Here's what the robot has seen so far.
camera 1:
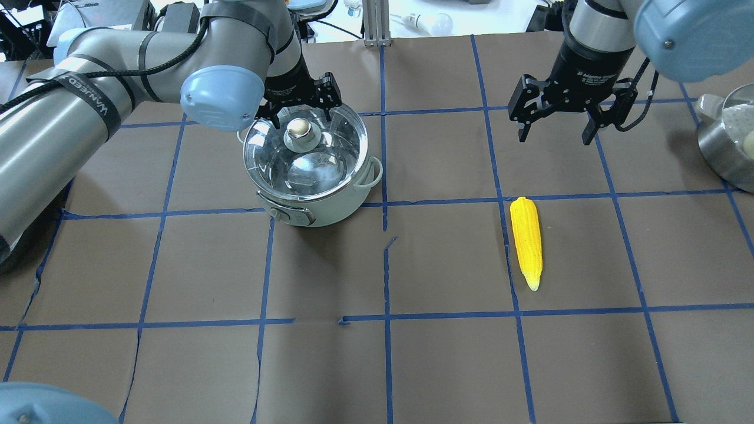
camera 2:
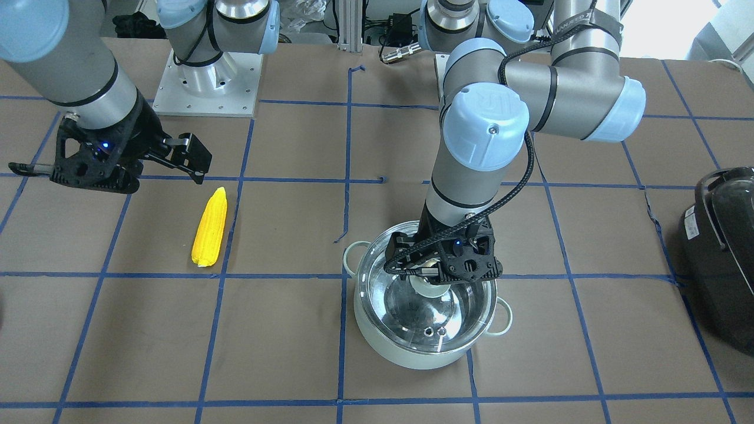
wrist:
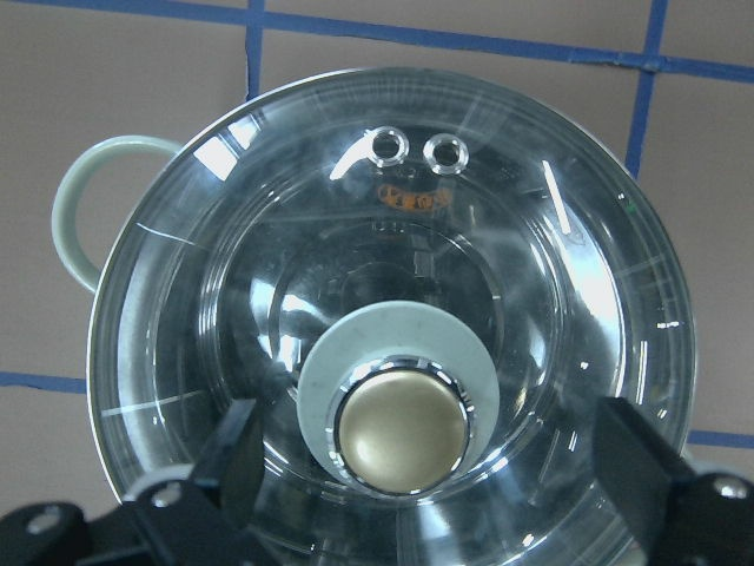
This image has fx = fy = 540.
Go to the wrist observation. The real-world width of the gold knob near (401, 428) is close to 3.6 centimeters.
